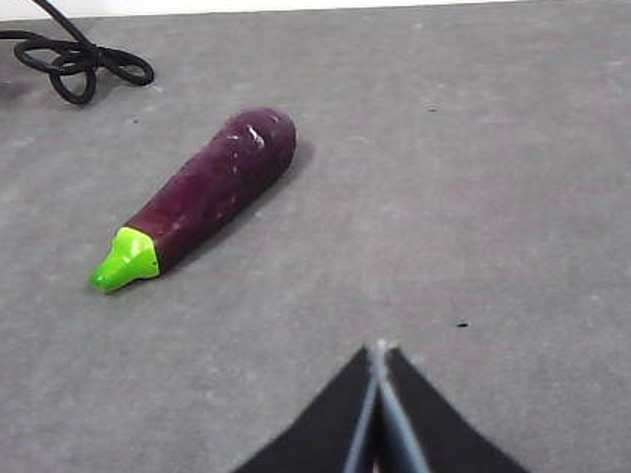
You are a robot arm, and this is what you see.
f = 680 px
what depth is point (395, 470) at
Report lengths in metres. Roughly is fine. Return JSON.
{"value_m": 0.10}
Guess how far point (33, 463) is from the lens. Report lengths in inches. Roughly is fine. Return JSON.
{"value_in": 11}
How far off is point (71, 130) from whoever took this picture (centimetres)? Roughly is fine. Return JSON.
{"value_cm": 52}
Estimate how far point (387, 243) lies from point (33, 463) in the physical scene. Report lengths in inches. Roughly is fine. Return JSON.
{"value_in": 8}
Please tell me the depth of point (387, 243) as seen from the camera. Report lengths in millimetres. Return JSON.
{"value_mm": 365}
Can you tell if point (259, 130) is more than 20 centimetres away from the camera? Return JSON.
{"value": true}
